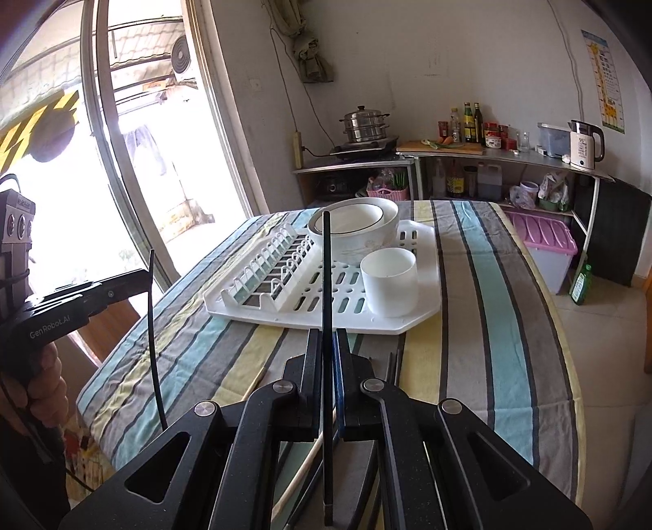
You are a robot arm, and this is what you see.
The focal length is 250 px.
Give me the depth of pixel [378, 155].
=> 121.6 cm
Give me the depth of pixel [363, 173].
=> 143.6 cm
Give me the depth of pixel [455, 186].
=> 131.0 cm
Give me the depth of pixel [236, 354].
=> 31.6 cm
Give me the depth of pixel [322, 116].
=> 158.9 cm
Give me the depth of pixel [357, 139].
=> 128.8 cm
